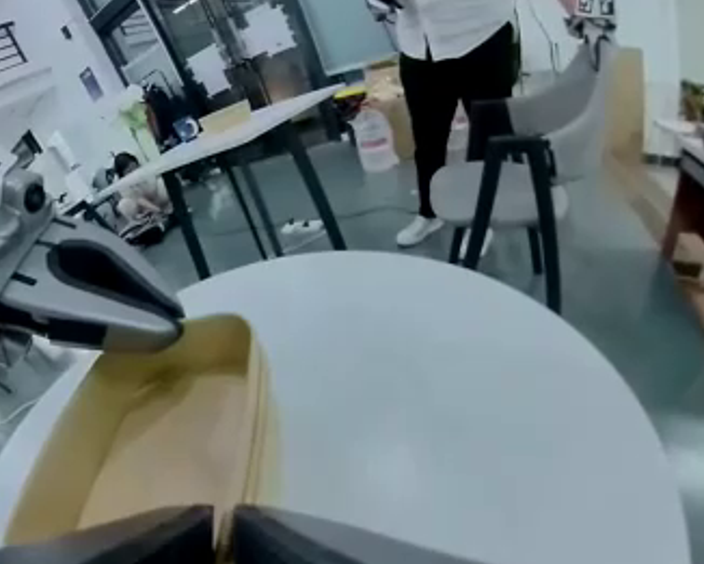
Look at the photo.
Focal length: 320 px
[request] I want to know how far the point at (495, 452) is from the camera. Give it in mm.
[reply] 167 mm.
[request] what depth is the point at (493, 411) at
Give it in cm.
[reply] 18.7 cm.
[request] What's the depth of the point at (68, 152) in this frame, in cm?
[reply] 350.3 cm.
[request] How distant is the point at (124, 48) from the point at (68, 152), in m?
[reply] 1.707 m.
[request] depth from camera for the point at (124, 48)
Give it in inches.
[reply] 127.4 in.
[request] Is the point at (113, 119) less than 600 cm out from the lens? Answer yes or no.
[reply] Yes.
